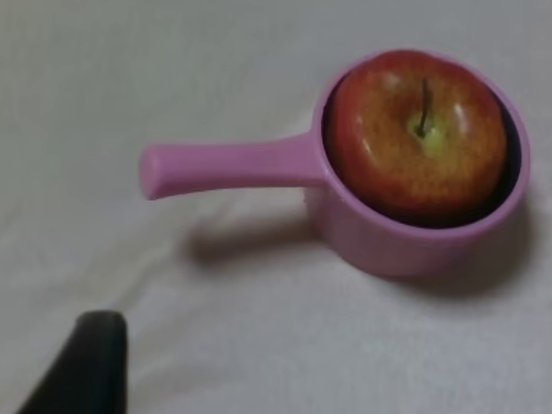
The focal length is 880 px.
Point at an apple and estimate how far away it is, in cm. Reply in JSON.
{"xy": [414, 127], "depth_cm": 34.8}
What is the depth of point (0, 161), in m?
0.403
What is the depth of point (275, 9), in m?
0.451
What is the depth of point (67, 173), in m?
0.401
